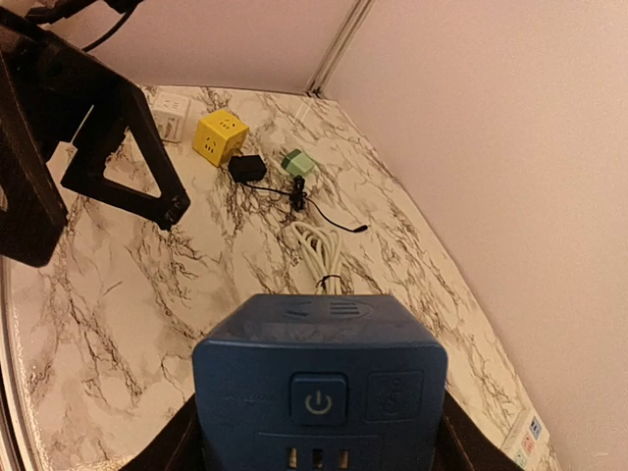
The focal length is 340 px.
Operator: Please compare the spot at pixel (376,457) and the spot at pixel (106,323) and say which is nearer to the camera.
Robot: the spot at pixel (376,457)
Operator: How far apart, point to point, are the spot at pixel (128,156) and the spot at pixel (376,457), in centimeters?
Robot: about 49.5 cm
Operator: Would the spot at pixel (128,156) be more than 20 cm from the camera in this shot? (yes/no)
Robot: yes
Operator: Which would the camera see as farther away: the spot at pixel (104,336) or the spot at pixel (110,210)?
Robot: the spot at pixel (110,210)
